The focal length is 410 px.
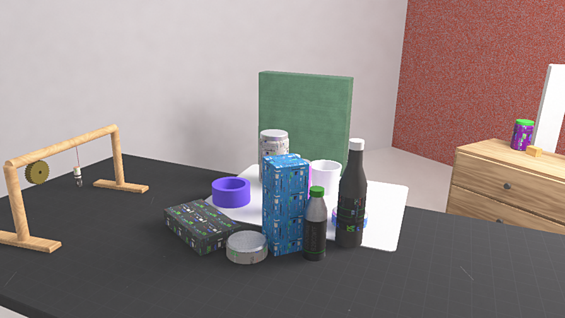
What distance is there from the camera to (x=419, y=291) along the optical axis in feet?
2.44

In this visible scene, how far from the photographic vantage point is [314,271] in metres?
0.80

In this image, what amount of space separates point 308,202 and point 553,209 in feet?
4.05

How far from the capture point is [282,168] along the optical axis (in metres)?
0.79

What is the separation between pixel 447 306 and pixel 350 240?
0.23 meters

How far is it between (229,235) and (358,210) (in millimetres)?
276

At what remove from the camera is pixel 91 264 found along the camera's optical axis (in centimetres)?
80.1

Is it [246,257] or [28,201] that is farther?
[28,201]

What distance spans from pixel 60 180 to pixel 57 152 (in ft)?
1.12

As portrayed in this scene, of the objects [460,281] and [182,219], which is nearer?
[460,281]

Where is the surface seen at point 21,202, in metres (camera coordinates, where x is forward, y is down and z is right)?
(0.835, 0.088, -0.534)

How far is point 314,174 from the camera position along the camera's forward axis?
3.671ft

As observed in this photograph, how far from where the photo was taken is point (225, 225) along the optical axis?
34.65 inches

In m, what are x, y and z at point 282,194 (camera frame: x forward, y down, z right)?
(0.804, 0.069, -0.001)

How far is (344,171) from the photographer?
84.9cm

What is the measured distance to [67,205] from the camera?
3.441 feet

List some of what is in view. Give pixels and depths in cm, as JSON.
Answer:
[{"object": "battery", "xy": [77, 176], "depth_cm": 99.3}, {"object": "bottle", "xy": [314, 225], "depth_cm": 80.3}, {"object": "cup", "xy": [326, 176], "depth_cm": 110.7}, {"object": "can", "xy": [246, 247], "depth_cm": 80.7}]
